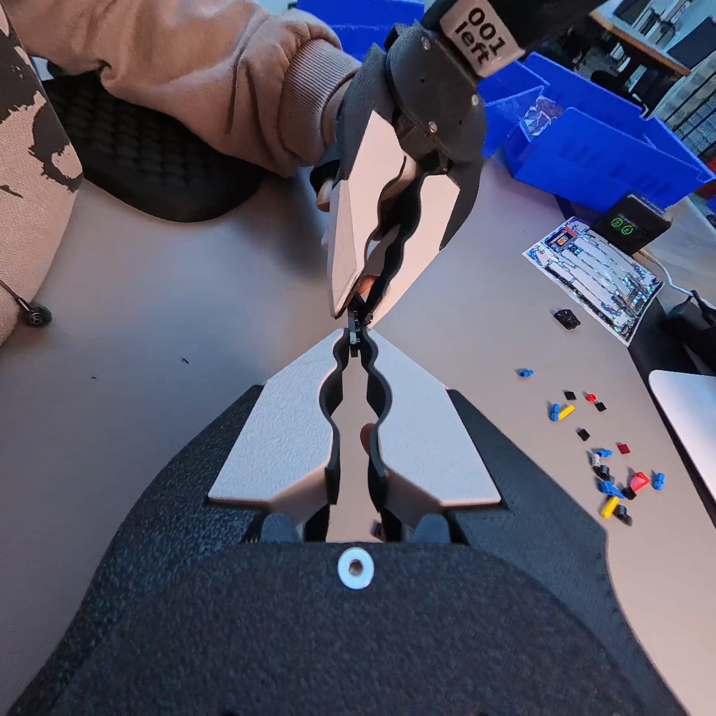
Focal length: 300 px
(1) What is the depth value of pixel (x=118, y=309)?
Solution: 19.4 cm
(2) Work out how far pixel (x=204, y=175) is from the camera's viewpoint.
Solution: 25.0 cm
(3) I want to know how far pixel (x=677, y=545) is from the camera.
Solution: 23.4 cm
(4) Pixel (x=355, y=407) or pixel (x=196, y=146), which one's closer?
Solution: Pixel (x=355, y=407)
